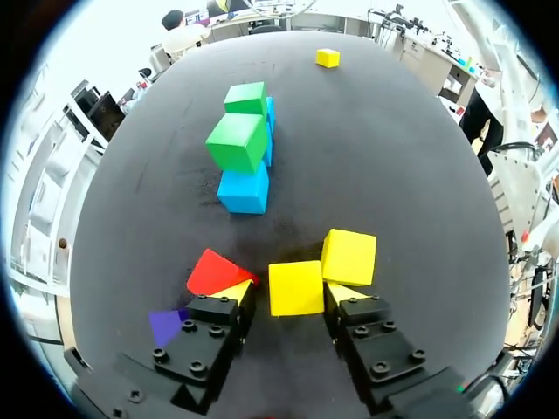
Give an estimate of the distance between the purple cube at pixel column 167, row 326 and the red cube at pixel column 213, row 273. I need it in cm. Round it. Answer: approx. 6 cm
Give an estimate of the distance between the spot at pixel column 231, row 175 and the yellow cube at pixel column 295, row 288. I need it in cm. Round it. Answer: approx. 9 cm
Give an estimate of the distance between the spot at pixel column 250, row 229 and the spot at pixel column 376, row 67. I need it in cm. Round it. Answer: approx. 40 cm
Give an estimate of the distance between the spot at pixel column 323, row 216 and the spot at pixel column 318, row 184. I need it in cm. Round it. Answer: approx. 3 cm
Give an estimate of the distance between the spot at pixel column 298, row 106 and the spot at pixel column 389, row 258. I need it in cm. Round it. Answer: approx. 20 cm
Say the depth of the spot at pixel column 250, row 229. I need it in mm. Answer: approx. 142 mm
